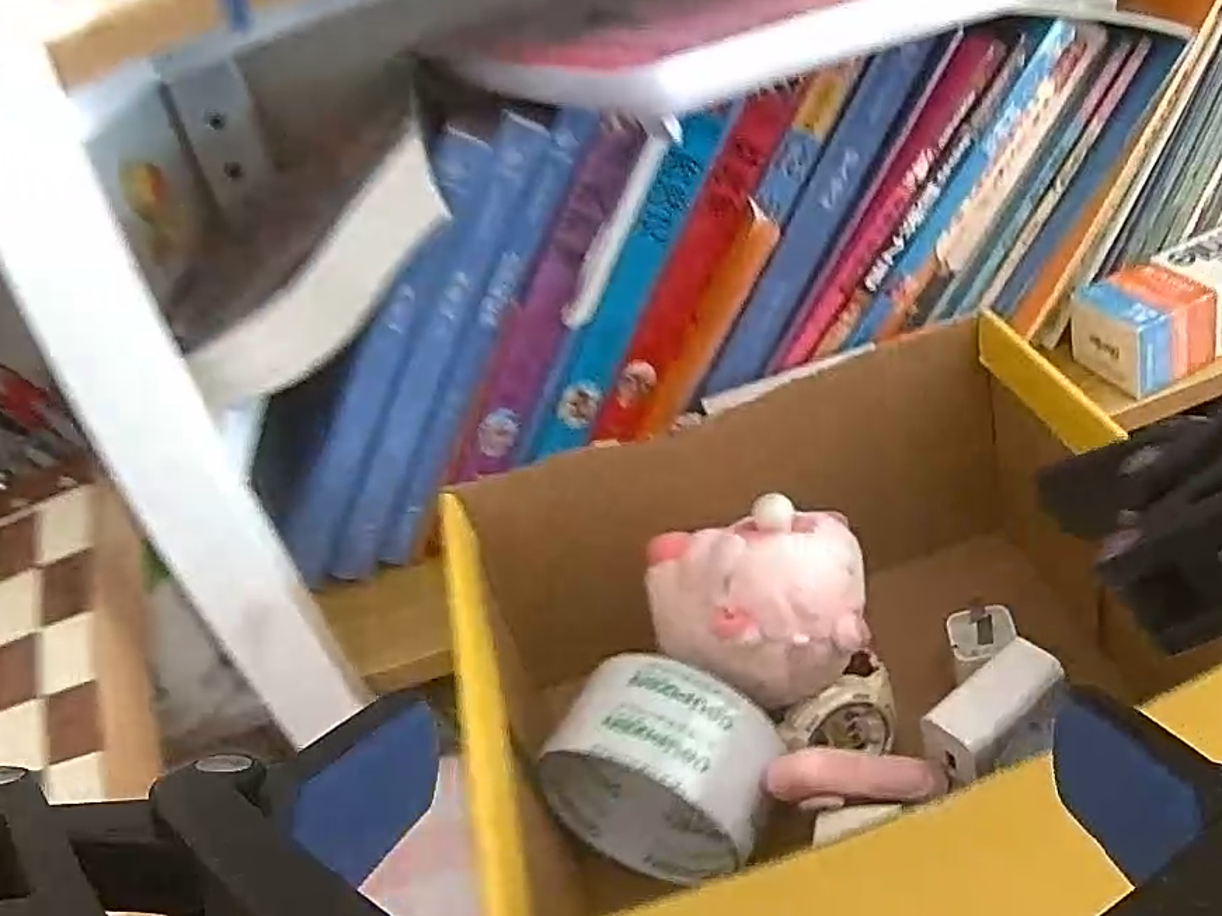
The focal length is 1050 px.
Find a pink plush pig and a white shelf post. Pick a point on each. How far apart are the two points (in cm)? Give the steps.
Pink plush pig: at (758, 605), depth ≈ 34.1 cm
White shelf post: at (2, 111), depth ≈ 26.4 cm
Offset across the image ≈ 29.4 cm
Depth offset = 34.1 − 26.4 = 7.7 cm
Distance = √(offset across the image² + depth offset²) = √(29.4² + 7.7²) = 30.4 cm
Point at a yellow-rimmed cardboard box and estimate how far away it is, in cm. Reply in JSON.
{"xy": [929, 434], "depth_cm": 45.5}
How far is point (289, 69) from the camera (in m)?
0.544
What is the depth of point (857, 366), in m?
0.430
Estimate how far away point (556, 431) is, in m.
0.485
